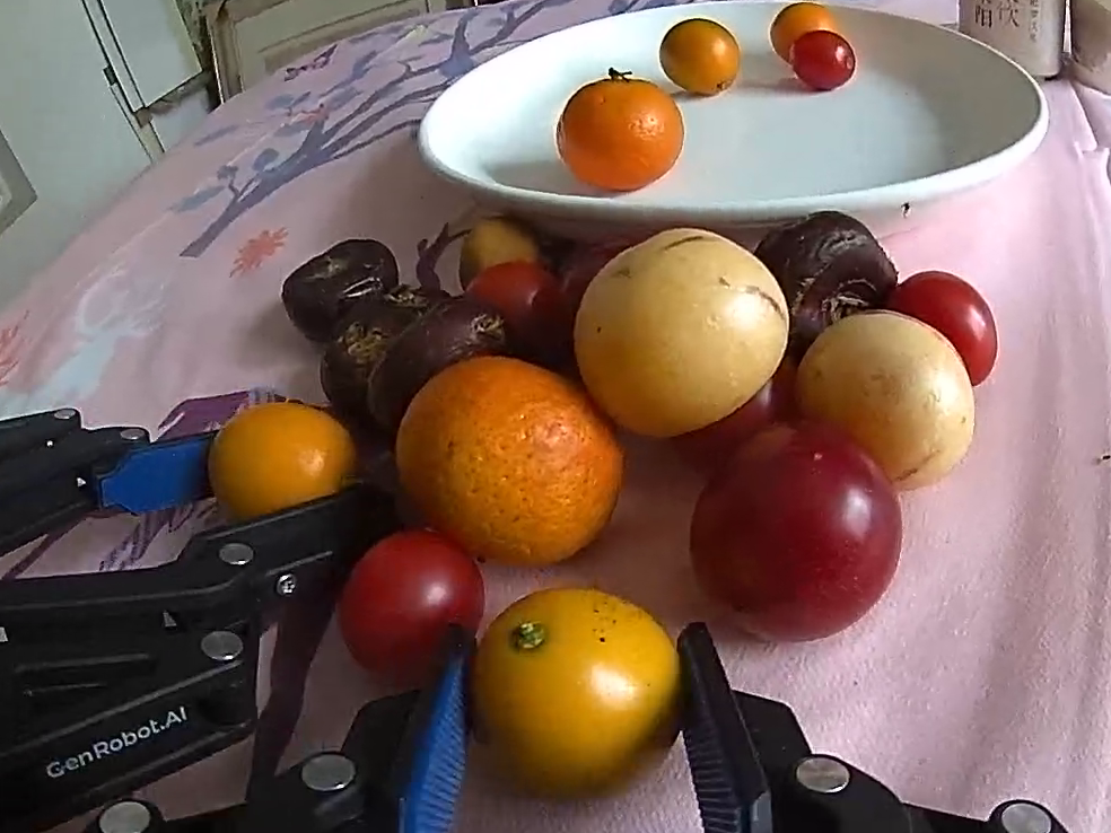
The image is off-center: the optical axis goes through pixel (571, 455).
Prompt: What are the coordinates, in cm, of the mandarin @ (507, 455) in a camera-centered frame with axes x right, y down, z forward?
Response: (-1.3, -0.2, 12.5)

